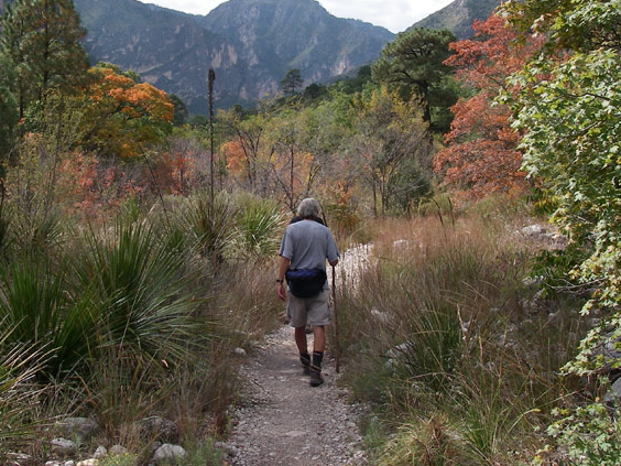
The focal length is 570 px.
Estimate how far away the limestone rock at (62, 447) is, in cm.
358.8
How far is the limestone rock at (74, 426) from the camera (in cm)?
383.6
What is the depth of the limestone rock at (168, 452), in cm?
370.3
